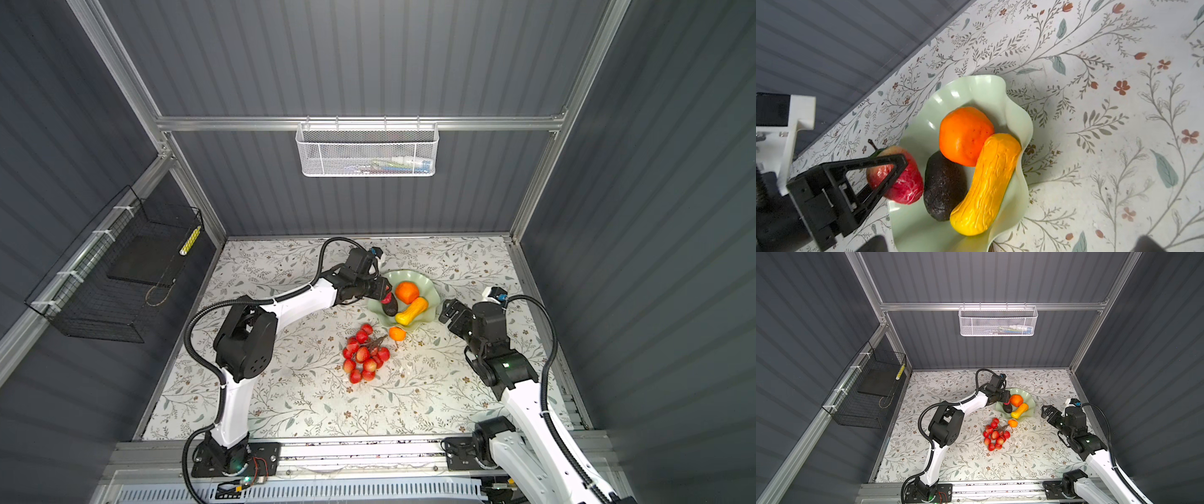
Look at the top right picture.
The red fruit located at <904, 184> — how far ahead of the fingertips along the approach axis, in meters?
about 0.164 m
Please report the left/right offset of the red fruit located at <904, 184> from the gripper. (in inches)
4.9 in left
